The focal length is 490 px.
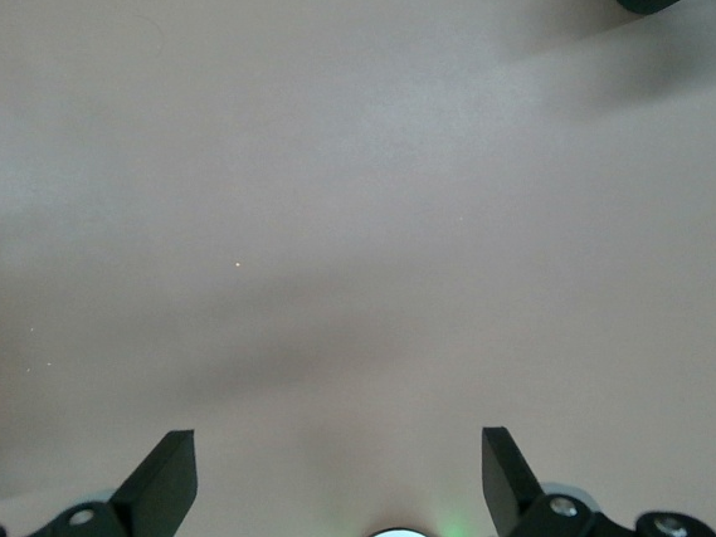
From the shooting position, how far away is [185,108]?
0.640 metres

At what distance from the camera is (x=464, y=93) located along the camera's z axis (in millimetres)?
622

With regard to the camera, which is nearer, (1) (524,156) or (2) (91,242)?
(1) (524,156)

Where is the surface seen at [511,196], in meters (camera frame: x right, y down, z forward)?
(0.206, -0.096, 0.645)

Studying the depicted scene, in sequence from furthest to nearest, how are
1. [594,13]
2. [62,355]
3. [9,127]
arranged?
[62,355]
[9,127]
[594,13]

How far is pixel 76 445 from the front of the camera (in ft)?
2.422

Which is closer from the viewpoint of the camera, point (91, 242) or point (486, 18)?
point (486, 18)

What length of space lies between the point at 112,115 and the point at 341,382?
1.572 feet

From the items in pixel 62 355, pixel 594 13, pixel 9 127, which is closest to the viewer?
pixel 594 13

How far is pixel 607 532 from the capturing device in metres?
0.102

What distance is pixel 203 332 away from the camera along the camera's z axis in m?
0.697

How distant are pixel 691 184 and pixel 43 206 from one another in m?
0.878

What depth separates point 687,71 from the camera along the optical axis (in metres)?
0.605

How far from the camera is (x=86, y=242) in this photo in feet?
2.227

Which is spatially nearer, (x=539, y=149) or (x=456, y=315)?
(x=539, y=149)

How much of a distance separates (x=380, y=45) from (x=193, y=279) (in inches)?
15.84

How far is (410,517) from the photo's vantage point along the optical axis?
74.2 centimetres

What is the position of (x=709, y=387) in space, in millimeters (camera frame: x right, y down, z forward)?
(506, 172, 684)

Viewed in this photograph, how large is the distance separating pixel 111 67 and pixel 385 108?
1.187 ft

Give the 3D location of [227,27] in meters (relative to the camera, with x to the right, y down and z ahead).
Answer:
(-0.167, -0.310, 0.618)

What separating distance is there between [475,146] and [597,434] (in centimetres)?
45.6

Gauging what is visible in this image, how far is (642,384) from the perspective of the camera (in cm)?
68.7

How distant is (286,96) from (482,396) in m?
0.497
